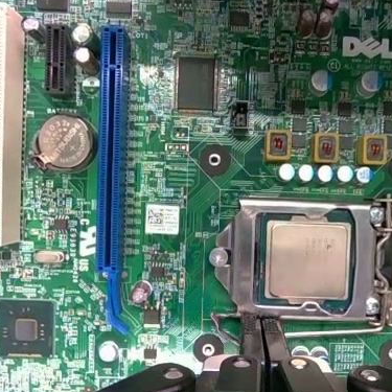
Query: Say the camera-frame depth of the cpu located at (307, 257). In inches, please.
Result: 6.3 inches
